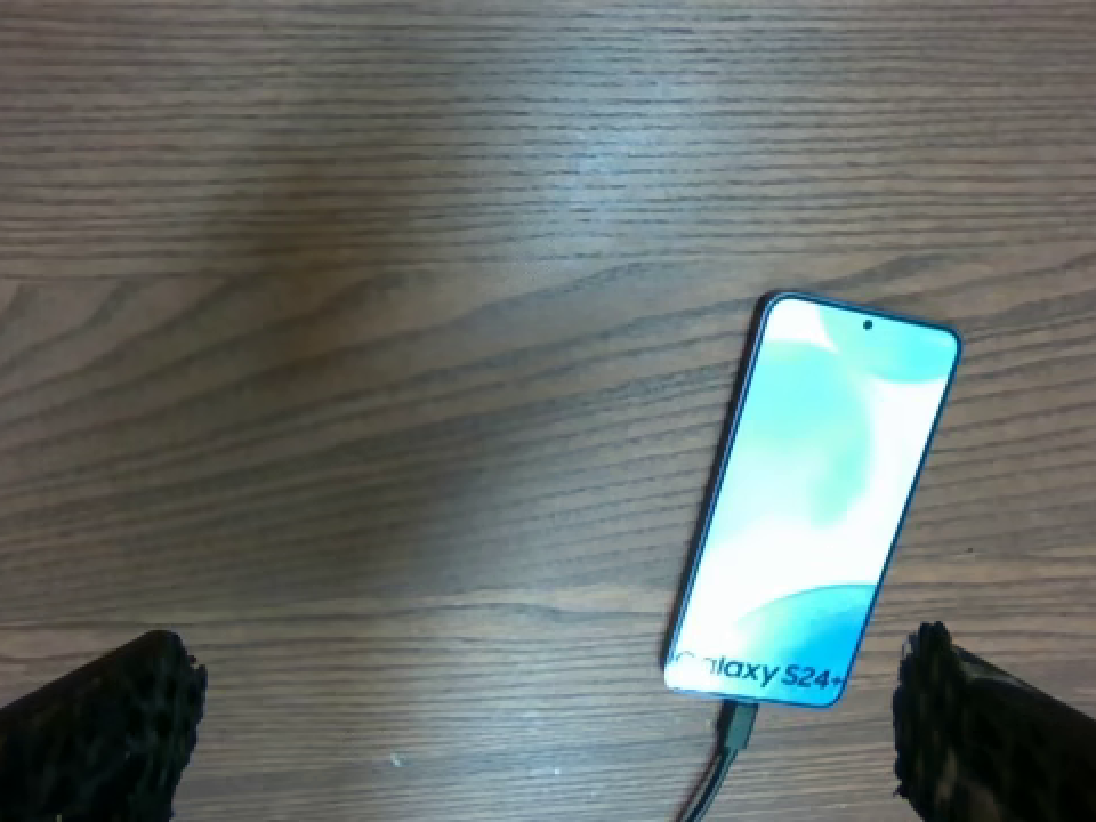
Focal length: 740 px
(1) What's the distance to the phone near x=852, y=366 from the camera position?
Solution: The depth is 26.1 centimeters.
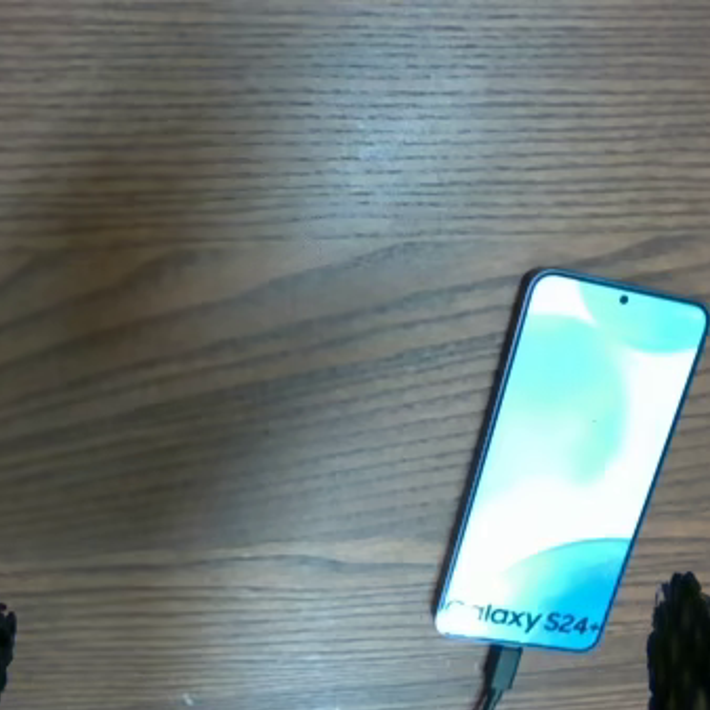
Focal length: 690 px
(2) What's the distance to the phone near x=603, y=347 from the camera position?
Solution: The depth is 26.2 centimeters.
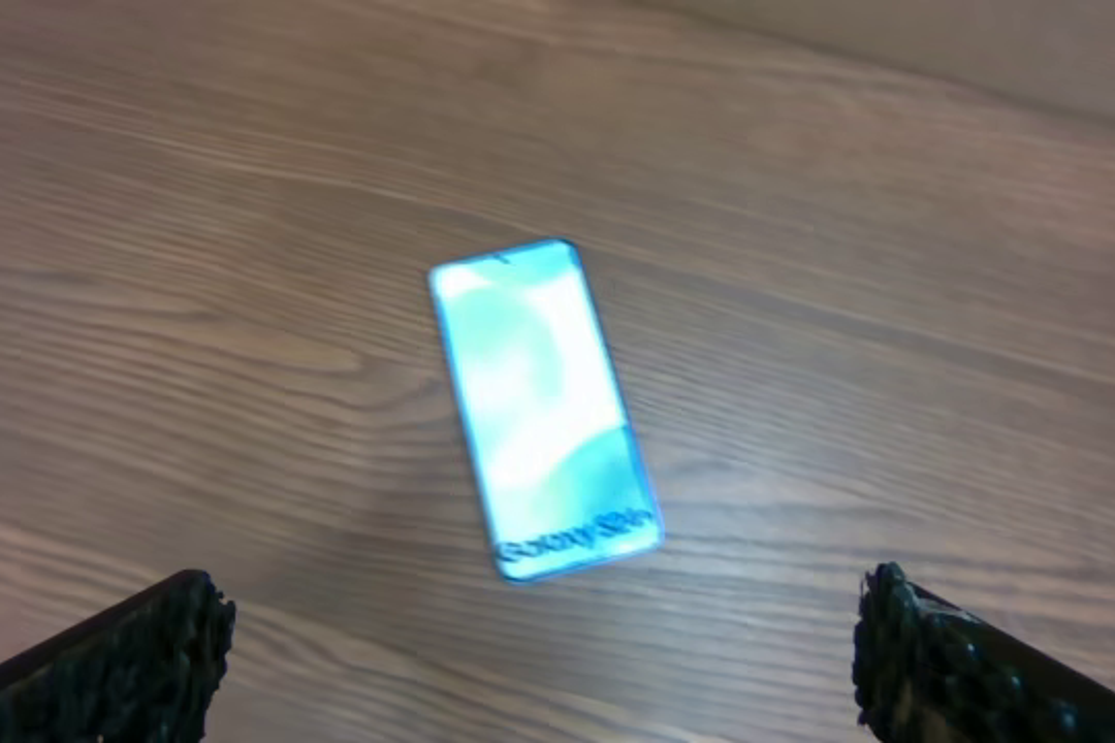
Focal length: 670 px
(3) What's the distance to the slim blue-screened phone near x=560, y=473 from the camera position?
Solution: The depth is 31.5 centimeters.
